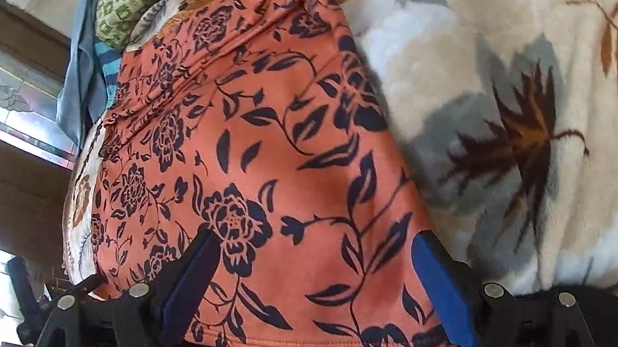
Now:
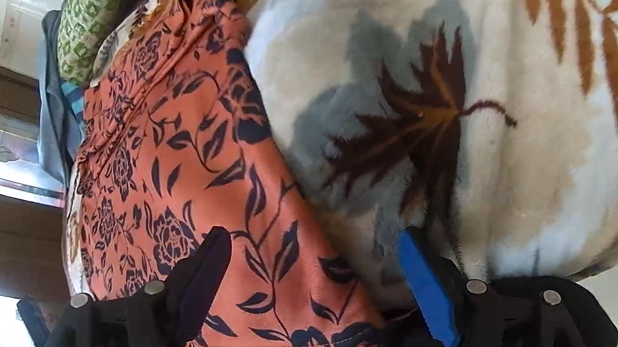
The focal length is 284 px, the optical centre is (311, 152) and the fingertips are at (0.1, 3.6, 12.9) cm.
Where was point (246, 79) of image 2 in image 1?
[362, 68]
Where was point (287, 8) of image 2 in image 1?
[424, 13]
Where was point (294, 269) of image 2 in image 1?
[393, 262]
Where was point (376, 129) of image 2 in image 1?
[500, 136]
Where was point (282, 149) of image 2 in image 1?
[400, 141]
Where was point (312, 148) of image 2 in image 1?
[439, 145]
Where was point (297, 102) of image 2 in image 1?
[433, 101]
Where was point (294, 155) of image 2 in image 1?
[414, 149]
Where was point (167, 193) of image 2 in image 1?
[239, 169]
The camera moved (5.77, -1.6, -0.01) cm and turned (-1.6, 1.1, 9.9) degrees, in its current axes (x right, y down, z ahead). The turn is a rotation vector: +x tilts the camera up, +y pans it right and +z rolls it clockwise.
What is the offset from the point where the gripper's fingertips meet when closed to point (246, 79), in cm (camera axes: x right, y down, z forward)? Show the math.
Same point in image 1: (362, 68)
Lens distortion: small
Without the rotation = (362, 68) rotated by (1.6, -1.1, -9.9) degrees = (341, 52)
Shift in x = 341 − 246 = 95 px
Pixels from centre = 341 − 311 = 30 px
Depth = (focal length × move right − pixels from centre × move ahead) / shift = (284 × 5.77 − 30 × (-0.01)) / 95 = (1638.68 − (-0.3)) / 95 = 1638.98 / 95 = 17.3 cm
Right of the camera ≈ -4.2 cm
Down from the camera ≈ -4.7 cm
From the fingertips = (right, down, depth) − fingertips = (-4.2, -4.7, 17.3) − (0.1, 3.6, 12.9) = (-4.3, -8.3, 4.4) cm
If I closed now, would that point be between the fingertips? no
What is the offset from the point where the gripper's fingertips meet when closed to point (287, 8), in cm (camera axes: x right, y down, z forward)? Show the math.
Same point in image 1: (424, 13)
Lens distortion: too large to triangulate
Estimated depth ≈ 13.8 cm
Right of the camera ≈ -1.3 cm
Down from the camera ≈ -7.8 cm
From the fingertips = (right, down, depth) − fingertips = (-1.3, -7.8, 13.8) − (0.1, 3.6, 12.9) = (-1.4, -11.4, 0.9) cm
If I closed now, would that point be between the fingertips? no
